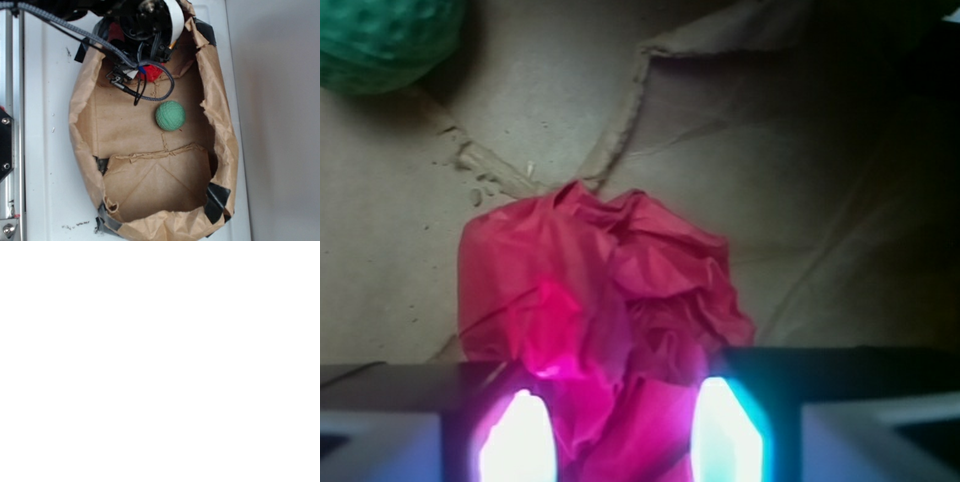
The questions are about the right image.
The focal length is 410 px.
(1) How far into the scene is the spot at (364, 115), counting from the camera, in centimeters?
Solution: 8.4 cm.
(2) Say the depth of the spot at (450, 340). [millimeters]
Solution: 87 mm.
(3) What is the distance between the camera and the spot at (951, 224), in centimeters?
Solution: 9.0 cm.
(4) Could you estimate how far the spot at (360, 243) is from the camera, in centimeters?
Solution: 8.5 cm.
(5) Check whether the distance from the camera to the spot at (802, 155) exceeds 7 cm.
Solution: Yes.
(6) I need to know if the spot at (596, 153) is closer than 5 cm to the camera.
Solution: No.
